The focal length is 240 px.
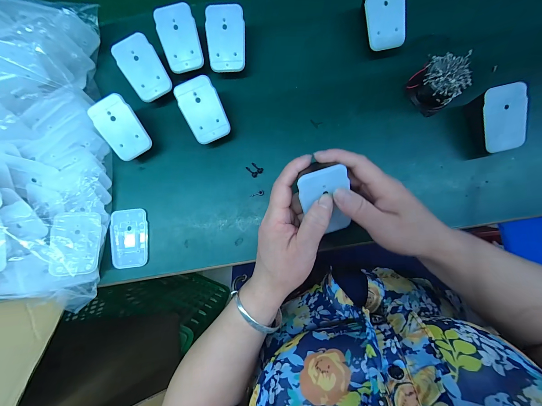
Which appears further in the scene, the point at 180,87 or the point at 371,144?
the point at 371,144

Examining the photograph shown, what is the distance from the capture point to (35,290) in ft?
0.865

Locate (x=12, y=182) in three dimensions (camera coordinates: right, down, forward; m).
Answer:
(-0.285, -0.022, 0.267)

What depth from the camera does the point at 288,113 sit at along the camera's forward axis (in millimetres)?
311

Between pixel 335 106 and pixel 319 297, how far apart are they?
0.244 metres

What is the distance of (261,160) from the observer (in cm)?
30.4

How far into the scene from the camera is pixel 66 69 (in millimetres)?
291

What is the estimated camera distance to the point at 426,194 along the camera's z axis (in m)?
0.295

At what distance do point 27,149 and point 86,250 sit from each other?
139 millimetres

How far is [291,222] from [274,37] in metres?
0.251

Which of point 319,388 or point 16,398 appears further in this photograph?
point 16,398

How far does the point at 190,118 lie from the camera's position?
0.921 ft

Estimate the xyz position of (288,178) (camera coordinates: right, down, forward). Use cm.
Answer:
(1.6, -2.2, 22.0)

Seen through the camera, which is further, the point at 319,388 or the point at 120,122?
the point at 120,122

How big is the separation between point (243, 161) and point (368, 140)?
6.34 inches

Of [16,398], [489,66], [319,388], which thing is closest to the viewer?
[319,388]

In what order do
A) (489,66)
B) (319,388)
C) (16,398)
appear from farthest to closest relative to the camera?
(489,66) → (16,398) → (319,388)

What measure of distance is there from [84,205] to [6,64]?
0.162 metres

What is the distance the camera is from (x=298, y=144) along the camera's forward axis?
30.3 cm

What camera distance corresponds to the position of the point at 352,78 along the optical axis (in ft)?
1.008

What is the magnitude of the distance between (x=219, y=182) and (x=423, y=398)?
10.75 inches

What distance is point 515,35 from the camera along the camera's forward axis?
299 mm

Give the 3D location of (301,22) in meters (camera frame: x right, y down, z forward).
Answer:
(0.040, -0.237, 0.318)
